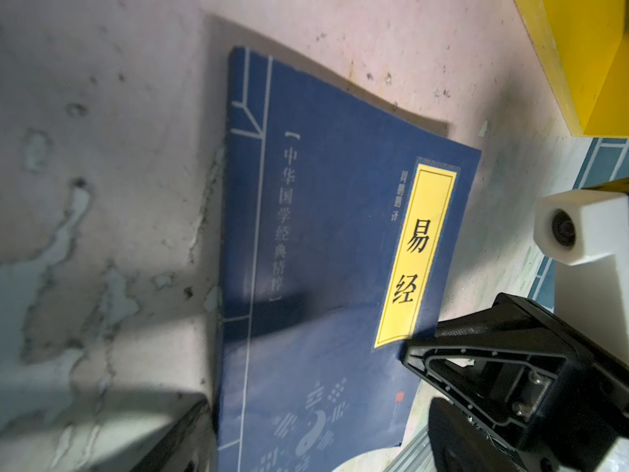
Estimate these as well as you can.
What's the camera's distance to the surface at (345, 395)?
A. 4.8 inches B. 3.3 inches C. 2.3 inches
A
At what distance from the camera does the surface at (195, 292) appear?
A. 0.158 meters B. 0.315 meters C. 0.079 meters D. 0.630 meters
C
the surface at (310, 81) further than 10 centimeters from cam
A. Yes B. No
B
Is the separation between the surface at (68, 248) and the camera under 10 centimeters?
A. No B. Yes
B
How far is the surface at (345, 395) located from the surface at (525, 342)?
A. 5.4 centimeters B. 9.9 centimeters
B
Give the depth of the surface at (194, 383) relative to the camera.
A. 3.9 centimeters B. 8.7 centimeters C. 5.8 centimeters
B
